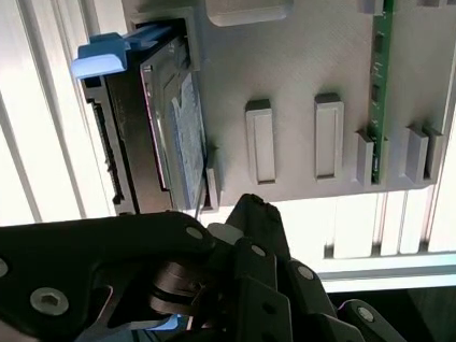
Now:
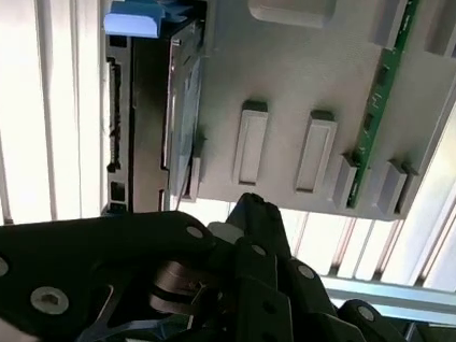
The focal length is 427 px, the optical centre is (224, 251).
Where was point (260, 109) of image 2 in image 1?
[263, 106]
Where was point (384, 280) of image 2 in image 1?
[431, 249]
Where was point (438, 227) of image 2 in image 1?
out of view
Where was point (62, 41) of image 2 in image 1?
[65, 89]
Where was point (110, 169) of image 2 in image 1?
[115, 201]
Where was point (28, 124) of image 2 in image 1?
[52, 172]
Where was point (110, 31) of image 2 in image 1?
[82, 75]
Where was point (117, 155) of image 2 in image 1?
[119, 187]
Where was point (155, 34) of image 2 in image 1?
[121, 68]
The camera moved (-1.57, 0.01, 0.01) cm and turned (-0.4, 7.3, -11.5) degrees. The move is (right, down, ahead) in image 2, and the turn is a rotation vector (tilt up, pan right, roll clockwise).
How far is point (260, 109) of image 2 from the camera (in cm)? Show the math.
In image 1: (263, 106)
Lens distortion: small
Corrected for the turn = (263, 106) rotated by (0.4, -7.3, 11.5) degrees = (237, 109)
Parallax in x = 237 - 260 = -23 px
Pixels from centre = 237 - 224 = 13 px
Depth = (focal length * move right - pixels from centre * move ahead) / parallax = (427 * (-1.57) - 13 * 0.01) / (-23) = (-670.39 - 0.13) / (-23) = -670.52 / (-23) = 29.2 cm
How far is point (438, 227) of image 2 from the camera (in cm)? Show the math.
In image 1: out of view, so can't triangulate
Depth by eye ~ 34.7 cm
